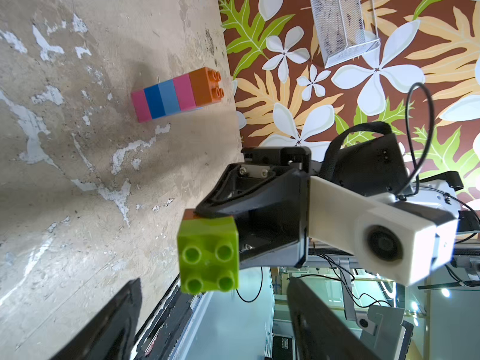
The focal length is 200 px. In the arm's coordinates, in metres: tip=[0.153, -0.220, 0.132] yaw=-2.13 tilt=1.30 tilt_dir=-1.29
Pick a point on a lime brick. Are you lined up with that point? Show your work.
Lime brick: at (208, 254)
Spot straight below the gripper: (51, 279)
Offset right in the picture ≈ 0.001 m
Offset up in the picture ≈ 0.016 m
Picture right, in the arm's axes = (cos(yaw), sin(yaw)) = (cos(-2.13), sin(-2.13)) = (-0.531, -0.848)
Picture up, in the arm's axes = (-sin(yaw), cos(yaw)) = (0.848, -0.531)
Move = offset right * picture right + offset up * picture up = 0.001 * (-0.531, -0.848) + 0.016 * (0.848, -0.531) = (0.013, -0.009) m
Target = tip + move = (0.153, -0.220) + (0.013, -0.009) = (0.166, -0.229) m
Distance to move = sqrt(0.013^2 + (-0.009)^2) = 0.016 m
Lined up (within 0.02 m)? 0.016 < 0.02, so yes
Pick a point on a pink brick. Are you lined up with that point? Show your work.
Pink brick: at (182, 84)
Spot straight below the gripper: (51, 279)
Offset right in the picture ≈ 0.043 m
Offset up in the picture ≈ 0.169 m
Picture right, in the arm's axes = (cos(yaw), sin(yaw)) = (cos(-2.13), sin(-2.13)) = (-0.531, -0.848)
Picture up, in the arm's axes = (-sin(yaw), cos(yaw)) = (0.848, -0.531)
Move = offset right * picture right + offset up * picture up = 0.043 * (-0.531, -0.848) + 0.169 * (0.848, -0.531) = (0.120, -0.126) m
Target = tip + move = (0.153, -0.220) + (0.120, -0.126) = (0.273, -0.346) m
Distance to move = sqrt(0.120^2 + (-0.126)^2) = 0.174 m
Lined up (within 0.02 m)? 0.174 >= 0.02, so no
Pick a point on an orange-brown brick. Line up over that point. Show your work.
Orange-brown brick: at (204, 78)
Spot straight below the gripper: (51, 279)
Offset right in the picture ≈ 0.043 m
Offset up in the picture ≈ 0.169 m
Picture right, in the arm's axes = (cos(yaw), sin(yaw)) = (cos(-2.13), sin(-2.13)) = (-0.531, -0.848)
Picture up, in the arm's axes = (-sin(yaw), cos(yaw)) = (0.848, -0.531)
Move = offset right * picture right + offset up * picture up = 0.043 * (-0.531, -0.848) + 0.169 * (0.848, -0.531) = (0.120, -0.126) m
Target = tip + move = (0.153, -0.220) + (0.120, -0.126) = (0.273, -0.346) m
Distance to move = sqrt(0.120^2 + (-0.126)^2) = 0.174 m
Lined up before the move (within 0.02 m)? 0.174 >= 0.02, so no
